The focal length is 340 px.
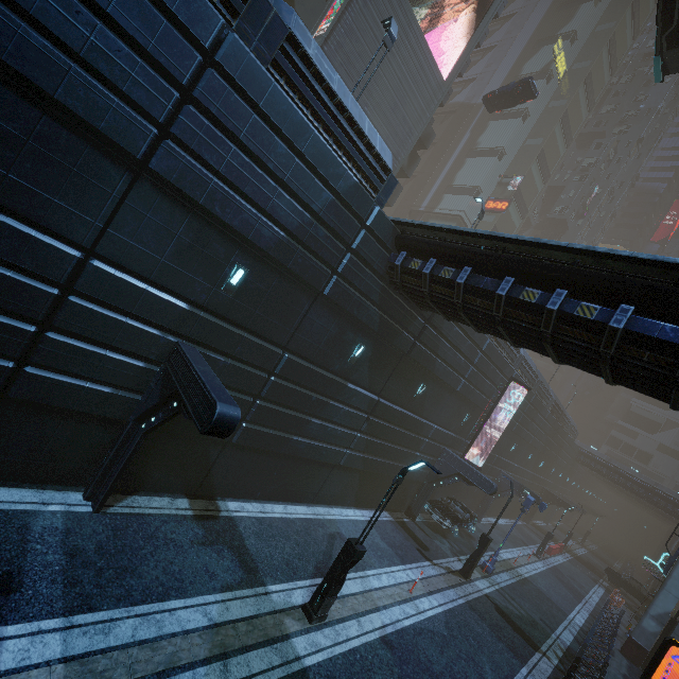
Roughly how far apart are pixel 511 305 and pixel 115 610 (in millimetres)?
11739

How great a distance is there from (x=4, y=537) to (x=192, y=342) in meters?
5.65

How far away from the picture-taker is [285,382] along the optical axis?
39.9ft

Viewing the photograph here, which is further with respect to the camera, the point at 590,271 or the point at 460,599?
the point at 460,599

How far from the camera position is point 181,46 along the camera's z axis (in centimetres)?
713

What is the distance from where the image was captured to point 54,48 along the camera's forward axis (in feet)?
20.2

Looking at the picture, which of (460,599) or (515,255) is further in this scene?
(460,599)

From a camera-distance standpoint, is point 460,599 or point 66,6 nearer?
point 66,6

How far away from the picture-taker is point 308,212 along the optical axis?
10.4 metres

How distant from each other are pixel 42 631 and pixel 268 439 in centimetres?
719

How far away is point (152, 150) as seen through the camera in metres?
7.81

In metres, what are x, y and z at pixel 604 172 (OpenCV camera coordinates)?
(43.10, -27.21, 55.28)

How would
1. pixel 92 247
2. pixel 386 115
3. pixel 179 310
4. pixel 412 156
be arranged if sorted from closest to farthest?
pixel 92 247 < pixel 179 310 < pixel 386 115 < pixel 412 156

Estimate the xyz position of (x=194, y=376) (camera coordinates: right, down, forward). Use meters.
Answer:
(-3.35, 0.85, 7.86)

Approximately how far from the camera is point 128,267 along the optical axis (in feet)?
26.9

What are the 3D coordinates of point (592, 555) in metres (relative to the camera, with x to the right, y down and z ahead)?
(35.91, 30.64, 48.19)

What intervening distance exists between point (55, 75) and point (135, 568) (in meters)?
10.6

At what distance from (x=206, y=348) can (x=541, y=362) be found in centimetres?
8297

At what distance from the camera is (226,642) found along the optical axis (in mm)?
7801

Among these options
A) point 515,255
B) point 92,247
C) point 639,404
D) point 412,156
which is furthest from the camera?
point 639,404

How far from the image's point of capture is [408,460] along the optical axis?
1952 centimetres

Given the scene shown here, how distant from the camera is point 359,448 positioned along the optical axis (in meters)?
16.2

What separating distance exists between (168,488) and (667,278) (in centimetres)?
1456
